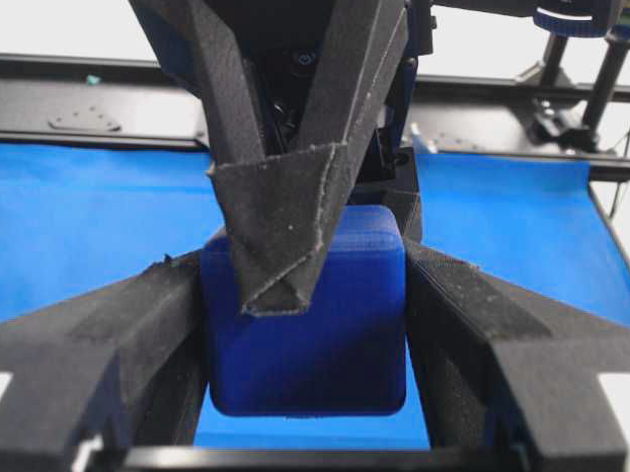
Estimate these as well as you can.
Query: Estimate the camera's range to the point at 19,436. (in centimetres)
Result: roughly 7.0 cm
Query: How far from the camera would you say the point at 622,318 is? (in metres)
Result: roughly 0.536 m
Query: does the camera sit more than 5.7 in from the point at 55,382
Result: no
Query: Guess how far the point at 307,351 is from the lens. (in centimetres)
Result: roughly 13.9 cm
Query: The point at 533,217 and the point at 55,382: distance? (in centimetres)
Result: roughly 60.3 cm
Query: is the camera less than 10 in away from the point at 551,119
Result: no
